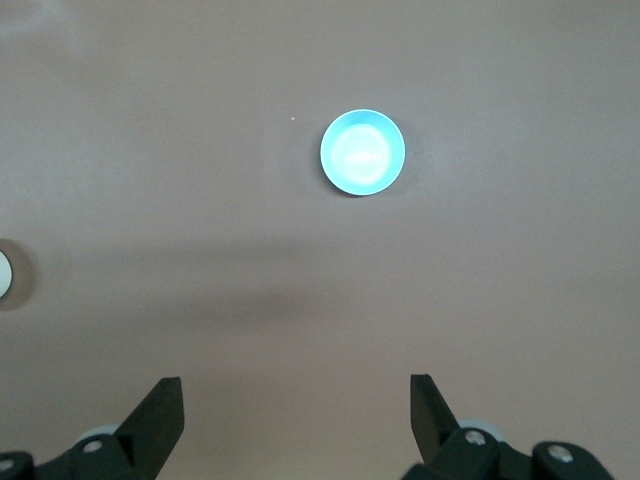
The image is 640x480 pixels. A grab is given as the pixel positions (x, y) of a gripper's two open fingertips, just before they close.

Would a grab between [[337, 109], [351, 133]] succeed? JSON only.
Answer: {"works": true}

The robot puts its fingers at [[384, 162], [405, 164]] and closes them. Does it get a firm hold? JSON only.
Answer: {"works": true}

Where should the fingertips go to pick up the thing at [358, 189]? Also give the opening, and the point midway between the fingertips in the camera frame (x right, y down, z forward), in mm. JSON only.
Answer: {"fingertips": [[336, 111], [348, 135]], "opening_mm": 39, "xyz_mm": [30, -177, 578]}

